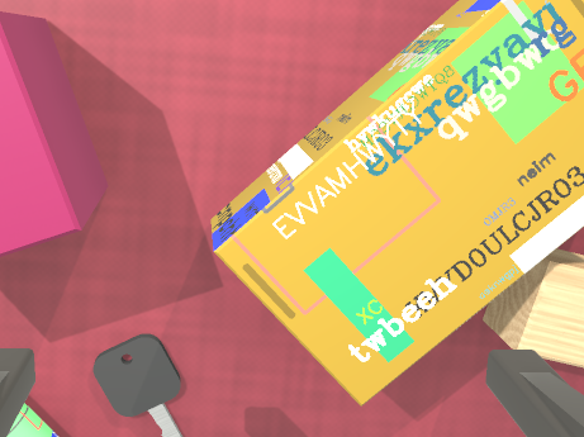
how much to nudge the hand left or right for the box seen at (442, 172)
right 2.2 inches
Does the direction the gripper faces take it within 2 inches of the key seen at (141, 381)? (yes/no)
no
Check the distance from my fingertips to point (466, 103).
3.8 inches
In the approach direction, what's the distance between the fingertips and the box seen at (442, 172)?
2.2 inches
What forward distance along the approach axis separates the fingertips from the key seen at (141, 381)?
3.4 inches
